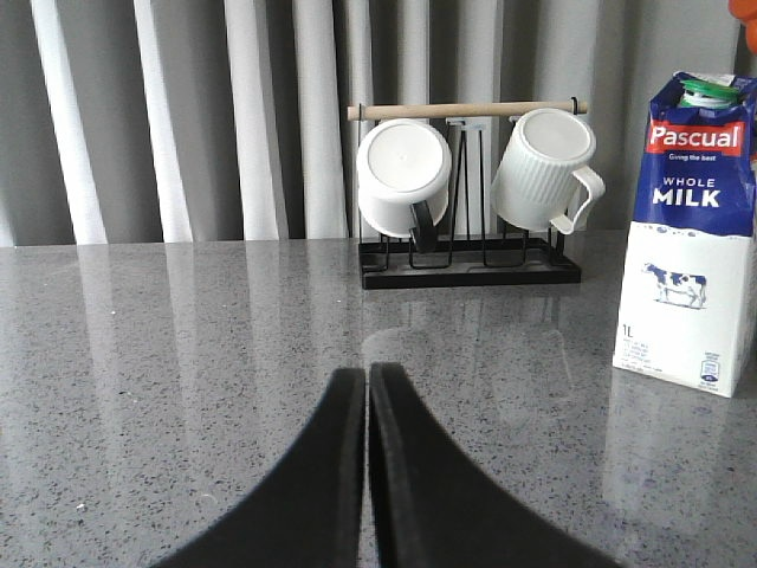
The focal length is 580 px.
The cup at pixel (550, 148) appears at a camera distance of 540 mm.
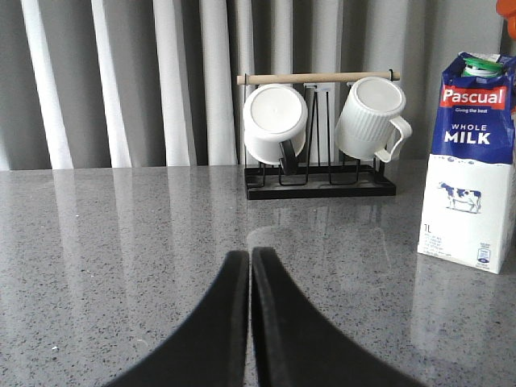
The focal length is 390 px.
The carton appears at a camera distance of 388 mm.
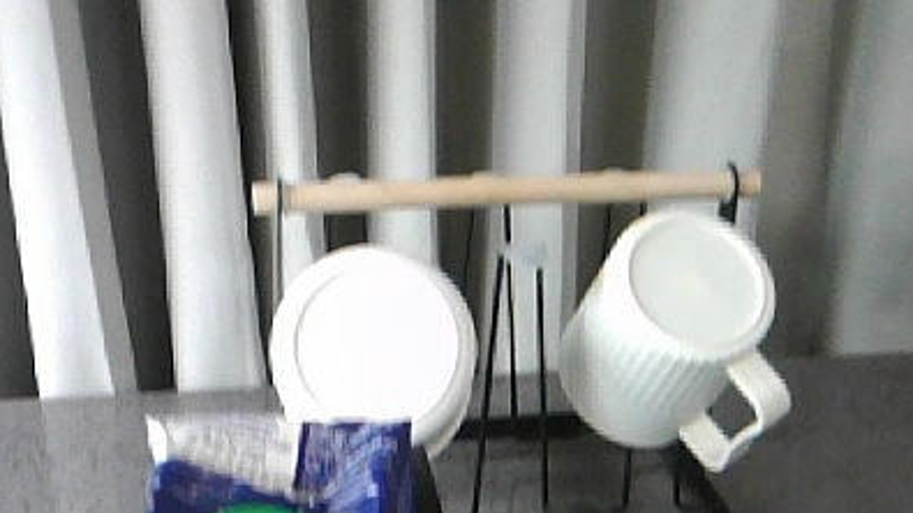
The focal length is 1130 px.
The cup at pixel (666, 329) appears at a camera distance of 493 mm.
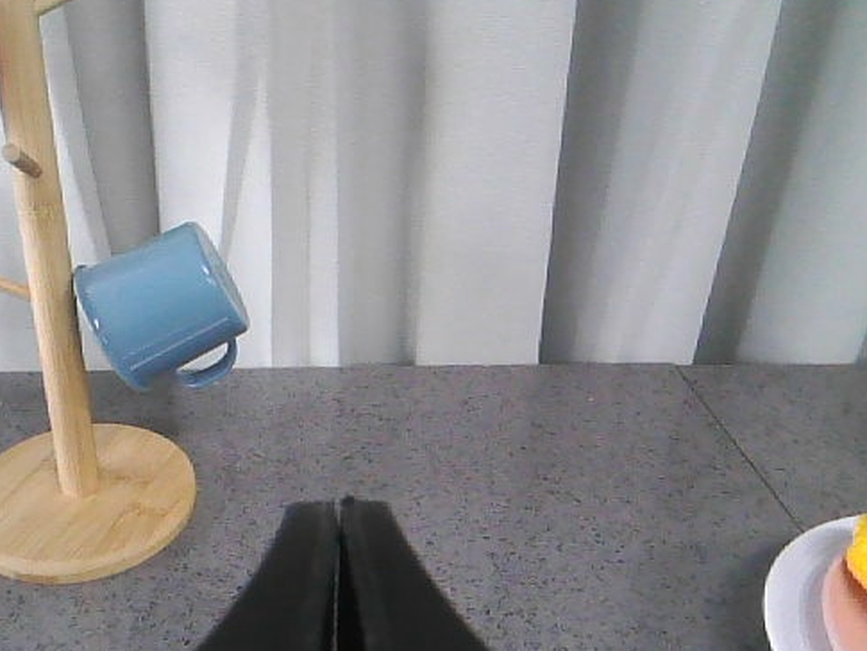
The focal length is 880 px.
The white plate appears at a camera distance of 413 mm.
